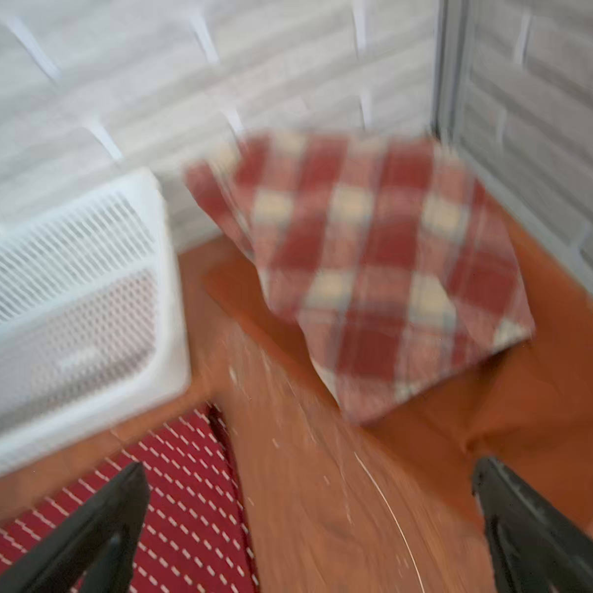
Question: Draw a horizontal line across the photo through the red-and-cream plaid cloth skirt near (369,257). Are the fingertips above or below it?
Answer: below

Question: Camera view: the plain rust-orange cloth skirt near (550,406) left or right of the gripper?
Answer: right

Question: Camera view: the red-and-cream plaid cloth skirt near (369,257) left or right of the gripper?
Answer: right

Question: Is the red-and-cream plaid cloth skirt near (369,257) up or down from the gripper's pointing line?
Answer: down

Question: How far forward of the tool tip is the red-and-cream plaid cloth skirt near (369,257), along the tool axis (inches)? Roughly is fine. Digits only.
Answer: 9

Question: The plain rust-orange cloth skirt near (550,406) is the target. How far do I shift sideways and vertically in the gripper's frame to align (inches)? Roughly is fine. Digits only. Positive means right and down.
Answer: [7, 4]

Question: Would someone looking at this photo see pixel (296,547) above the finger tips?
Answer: no

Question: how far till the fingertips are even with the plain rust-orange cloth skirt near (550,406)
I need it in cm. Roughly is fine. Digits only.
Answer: 14

